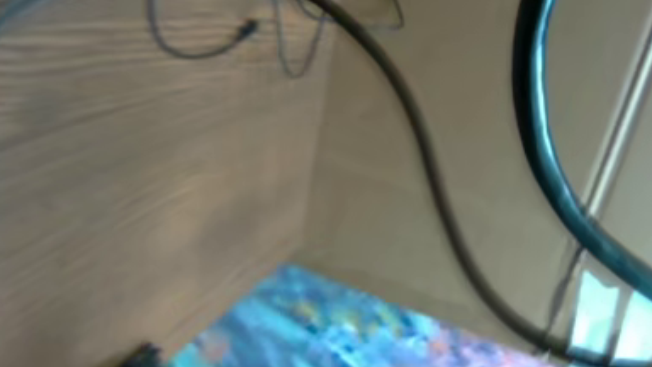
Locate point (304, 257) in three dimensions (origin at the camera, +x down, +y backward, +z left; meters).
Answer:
(0.136, -1.012, 0.039)

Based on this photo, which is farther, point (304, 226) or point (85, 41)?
point (304, 226)

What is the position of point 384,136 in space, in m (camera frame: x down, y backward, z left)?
(-0.073, -0.875, -0.092)

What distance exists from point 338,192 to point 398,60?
243mm

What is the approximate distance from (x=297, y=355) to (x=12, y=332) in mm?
734

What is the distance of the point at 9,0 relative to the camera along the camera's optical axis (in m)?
0.370

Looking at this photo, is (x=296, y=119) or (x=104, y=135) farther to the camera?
(x=296, y=119)

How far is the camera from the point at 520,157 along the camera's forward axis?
31.49 inches

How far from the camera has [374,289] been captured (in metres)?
0.973

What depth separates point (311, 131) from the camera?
2.912ft

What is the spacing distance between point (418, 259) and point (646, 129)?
1.264ft

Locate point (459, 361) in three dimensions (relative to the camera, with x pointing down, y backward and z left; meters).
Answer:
(0.320, -0.976, -0.241)

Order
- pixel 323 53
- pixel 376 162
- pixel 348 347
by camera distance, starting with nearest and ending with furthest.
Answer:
pixel 323 53 < pixel 376 162 < pixel 348 347

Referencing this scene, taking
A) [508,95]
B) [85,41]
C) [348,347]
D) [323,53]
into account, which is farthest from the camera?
[348,347]

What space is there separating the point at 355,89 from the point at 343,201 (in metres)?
0.192

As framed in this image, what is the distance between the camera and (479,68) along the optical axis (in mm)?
786

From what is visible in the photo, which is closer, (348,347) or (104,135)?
(104,135)

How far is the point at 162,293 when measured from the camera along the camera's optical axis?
639mm

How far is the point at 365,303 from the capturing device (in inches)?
39.90

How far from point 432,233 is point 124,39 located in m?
0.580

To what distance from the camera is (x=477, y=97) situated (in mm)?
799

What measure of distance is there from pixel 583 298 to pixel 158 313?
0.616m

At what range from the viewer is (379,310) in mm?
1008
